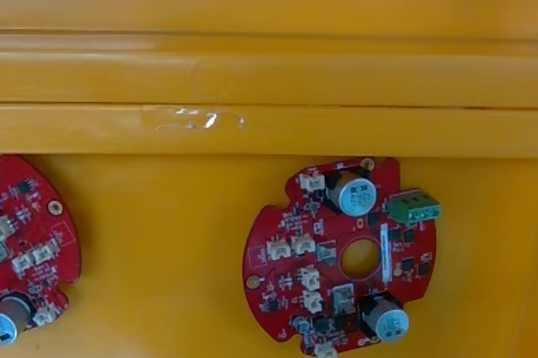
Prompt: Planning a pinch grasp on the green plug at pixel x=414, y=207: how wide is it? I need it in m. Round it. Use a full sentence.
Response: The breadth of the green plug at pixel x=414, y=207 is about 0.02 m.

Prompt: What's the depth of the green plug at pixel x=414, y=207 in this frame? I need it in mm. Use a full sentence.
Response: The estimated depth of the green plug at pixel x=414, y=207 from the camera is 224 mm.

